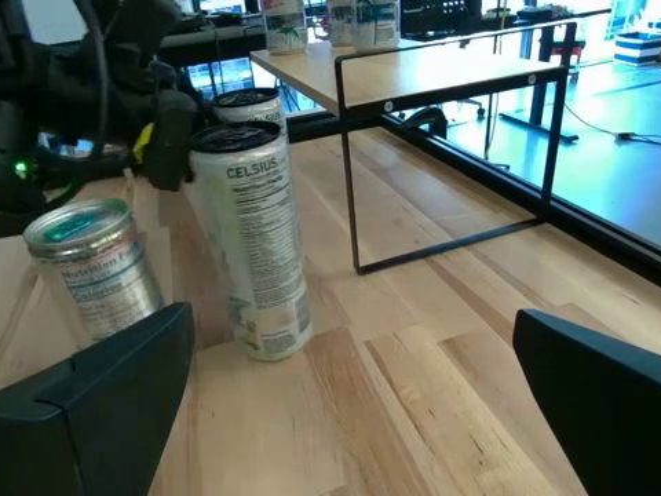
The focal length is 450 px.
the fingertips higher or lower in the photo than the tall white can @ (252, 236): Lower
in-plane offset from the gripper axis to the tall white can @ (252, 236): Left 5.1 centimetres; down 2.8 centimetres
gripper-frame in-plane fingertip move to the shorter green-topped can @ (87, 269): Left 12.8 centimetres; down 3.1 centimetres
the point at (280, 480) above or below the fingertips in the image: Below
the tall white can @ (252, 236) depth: 26.1 centimetres
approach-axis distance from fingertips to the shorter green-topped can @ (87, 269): 10.8 centimetres
